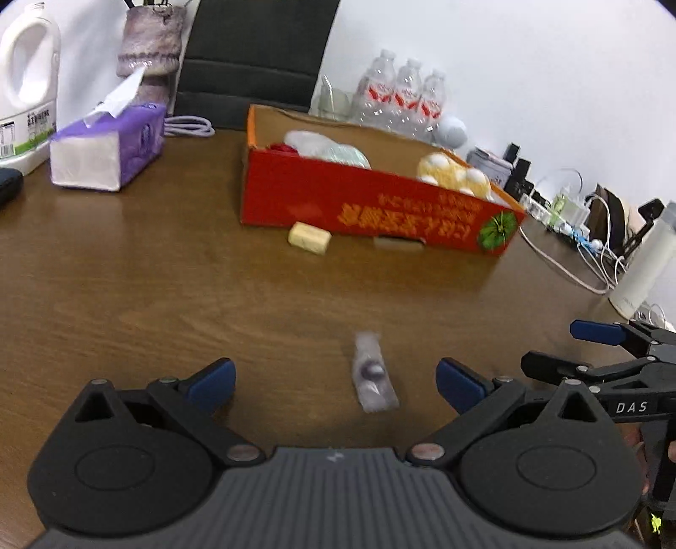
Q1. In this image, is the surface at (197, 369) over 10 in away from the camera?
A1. no

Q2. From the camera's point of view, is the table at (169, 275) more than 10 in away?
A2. no

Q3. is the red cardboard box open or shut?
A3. it's open at the top, so you can see the stuff inside.

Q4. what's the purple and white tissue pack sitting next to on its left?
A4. a big white jug with a handle

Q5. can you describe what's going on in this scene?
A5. a brown wooden table has a small clear packet and a little pale yellow block on it, with a red cardboard box holding a few items further back. behind and around that are tissues, a white jug, some clear bottles and a tangle of cables against a white wall. black gripper parts with blue pads show along the bottom and right edges.

